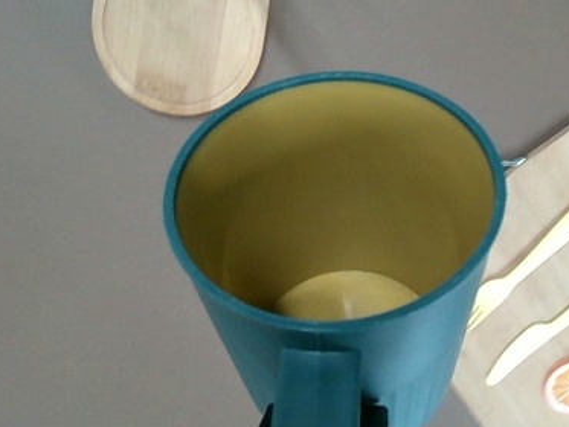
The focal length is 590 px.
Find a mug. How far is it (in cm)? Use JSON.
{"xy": [334, 205], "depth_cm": 20.7}
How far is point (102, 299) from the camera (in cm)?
52.7
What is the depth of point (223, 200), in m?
0.174
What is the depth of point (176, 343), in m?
0.545
